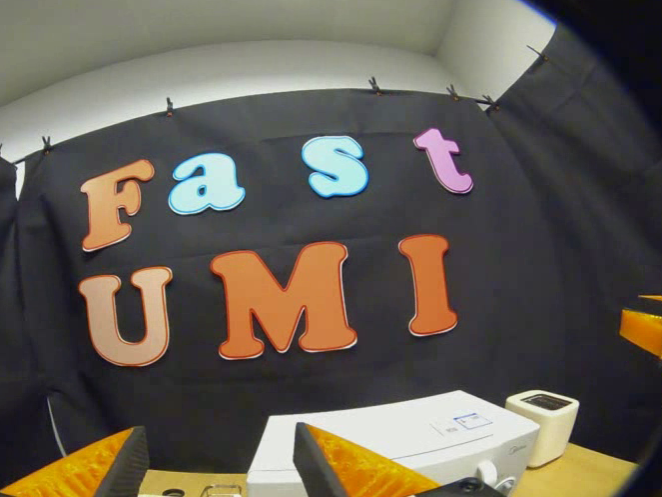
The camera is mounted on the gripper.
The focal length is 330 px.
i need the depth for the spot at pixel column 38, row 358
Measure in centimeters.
62.0 centimeters

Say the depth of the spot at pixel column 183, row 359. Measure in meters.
0.741 meters

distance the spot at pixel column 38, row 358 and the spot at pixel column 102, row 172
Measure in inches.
30.5 inches

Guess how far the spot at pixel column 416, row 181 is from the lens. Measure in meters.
0.994 meters

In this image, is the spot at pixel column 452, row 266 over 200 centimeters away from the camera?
nope

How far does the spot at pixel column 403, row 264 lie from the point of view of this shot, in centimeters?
88.5 centimeters

